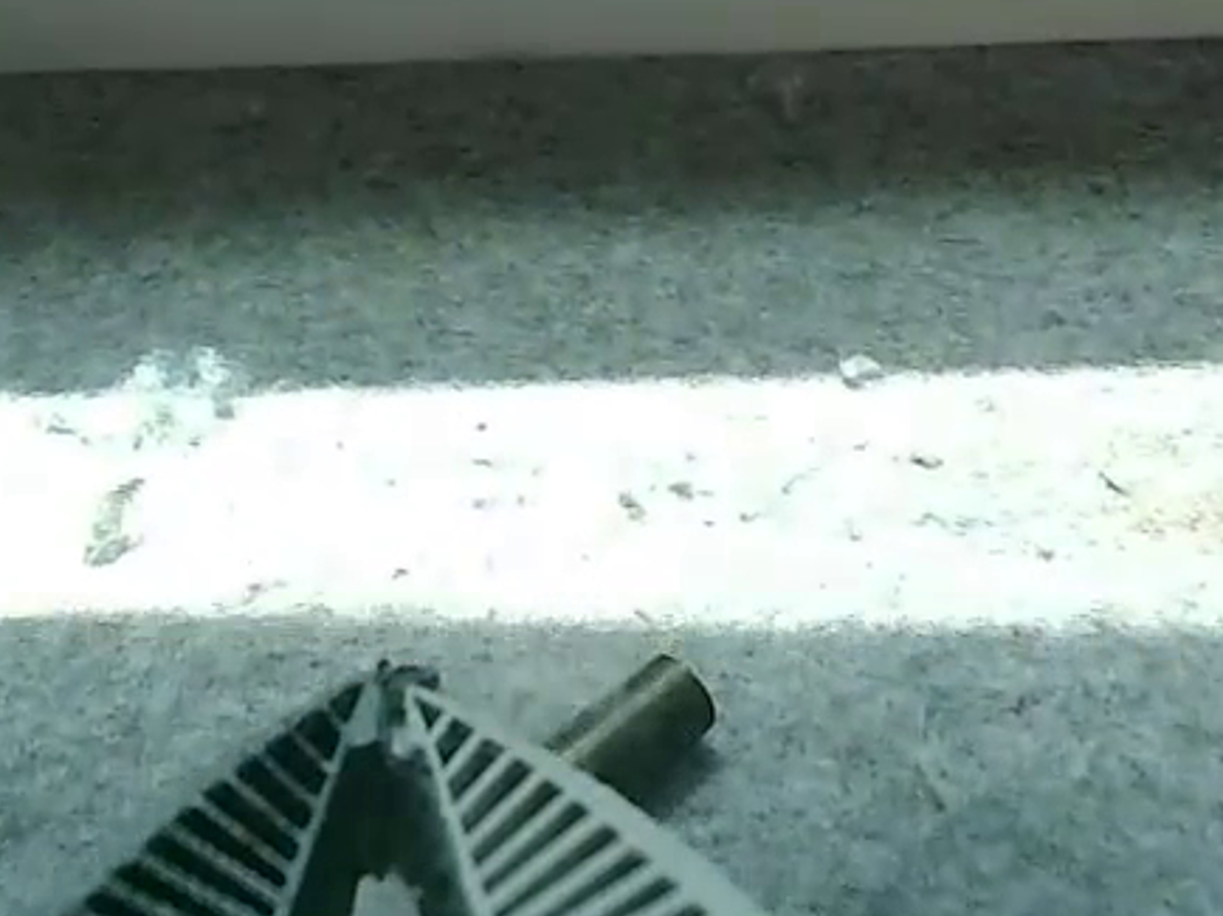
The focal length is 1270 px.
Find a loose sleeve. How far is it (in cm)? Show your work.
Location: (643, 714)
Edges: (607, 696), (677, 766)
Size in pixels = √((677 - 607)² + (766 - 696)²) = 99 px
Actual size ≈ 2.0 cm
Depth = focal length × actual size / size in pixels = 1270 × 2.0 / 99 = 25.7 cm
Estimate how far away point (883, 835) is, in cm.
23.5
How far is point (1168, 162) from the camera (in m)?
0.40
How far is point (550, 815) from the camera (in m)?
0.10
